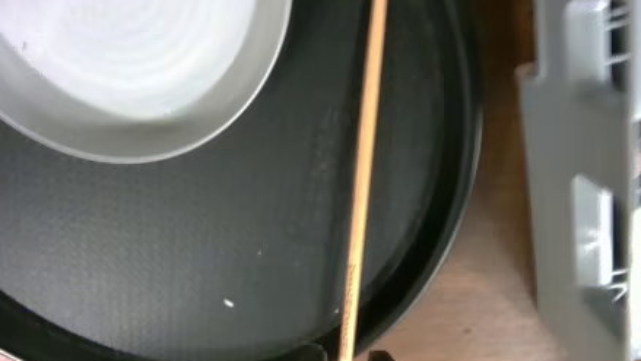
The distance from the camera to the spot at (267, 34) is 24.7cm.
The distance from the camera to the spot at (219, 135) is 27.0cm.
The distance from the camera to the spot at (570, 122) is 19.3cm.
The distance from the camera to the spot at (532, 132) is 23.9cm.
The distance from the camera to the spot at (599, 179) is 17.6cm.
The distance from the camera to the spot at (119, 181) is 28.7cm.
